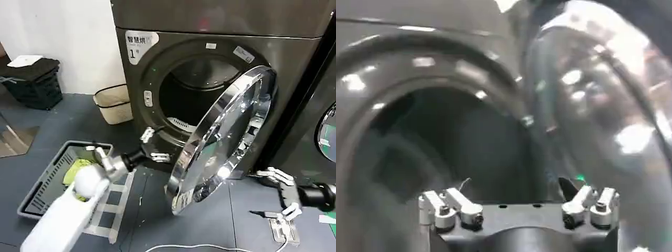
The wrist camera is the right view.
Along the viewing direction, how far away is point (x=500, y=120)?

556 millimeters.

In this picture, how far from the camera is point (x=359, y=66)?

358 millimeters.

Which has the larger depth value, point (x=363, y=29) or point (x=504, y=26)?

Point (x=504, y=26).

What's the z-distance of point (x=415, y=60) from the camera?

434 millimeters.

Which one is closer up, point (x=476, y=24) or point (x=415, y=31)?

Point (x=415, y=31).

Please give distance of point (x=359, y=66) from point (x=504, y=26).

431 millimeters.

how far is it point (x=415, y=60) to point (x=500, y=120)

223 millimeters.

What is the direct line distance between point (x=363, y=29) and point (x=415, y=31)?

92 millimeters.

